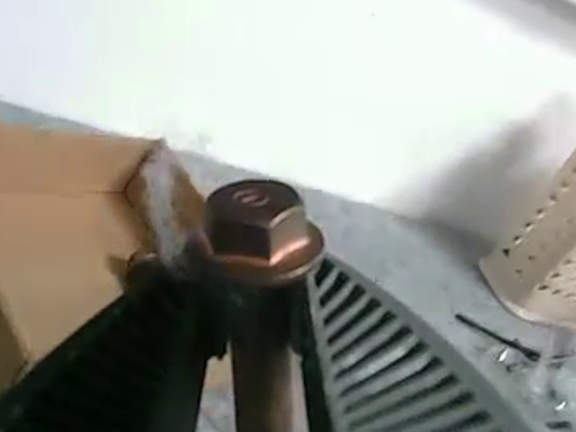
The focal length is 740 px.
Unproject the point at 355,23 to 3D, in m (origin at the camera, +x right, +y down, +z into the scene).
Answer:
(0.051, -0.143, 0.546)

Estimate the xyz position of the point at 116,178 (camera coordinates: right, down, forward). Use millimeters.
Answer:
(-108, -23, 464)

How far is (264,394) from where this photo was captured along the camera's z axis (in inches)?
5.10

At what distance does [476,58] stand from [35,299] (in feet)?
1.31

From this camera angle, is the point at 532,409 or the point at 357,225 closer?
the point at 532,409

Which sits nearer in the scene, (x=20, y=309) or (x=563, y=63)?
(x=20, y=309)

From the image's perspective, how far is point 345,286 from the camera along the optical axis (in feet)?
0.40

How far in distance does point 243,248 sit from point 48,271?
0.967 feet

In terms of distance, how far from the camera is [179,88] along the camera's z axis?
1.758ft

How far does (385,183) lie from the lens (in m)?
0.66

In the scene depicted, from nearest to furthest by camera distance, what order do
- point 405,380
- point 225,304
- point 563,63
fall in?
point 405,380
point 225,304
point 563,63

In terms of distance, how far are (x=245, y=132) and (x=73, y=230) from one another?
193mm

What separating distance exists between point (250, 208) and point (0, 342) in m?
0.20

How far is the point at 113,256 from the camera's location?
425 millimetres

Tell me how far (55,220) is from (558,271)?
40.7 centimetres

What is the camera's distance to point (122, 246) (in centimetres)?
43.8

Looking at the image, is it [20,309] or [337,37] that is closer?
[20,309]

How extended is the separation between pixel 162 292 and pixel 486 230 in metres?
0.66

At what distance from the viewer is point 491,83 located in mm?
624

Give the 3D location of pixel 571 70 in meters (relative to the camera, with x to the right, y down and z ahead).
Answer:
(0.245, -0.126, 0.643)

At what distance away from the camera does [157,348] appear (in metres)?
0.11

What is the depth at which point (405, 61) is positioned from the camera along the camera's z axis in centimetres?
58.2

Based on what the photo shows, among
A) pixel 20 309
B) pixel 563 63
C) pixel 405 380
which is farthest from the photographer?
pixel 563 63
